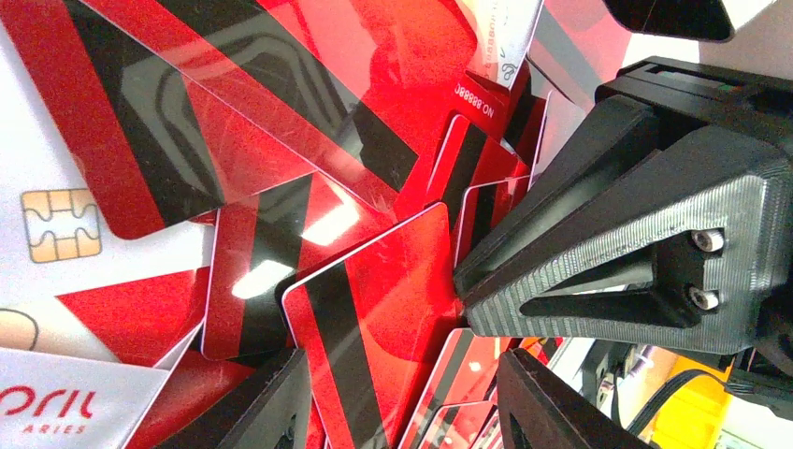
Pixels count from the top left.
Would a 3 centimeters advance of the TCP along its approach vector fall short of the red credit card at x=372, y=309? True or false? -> false
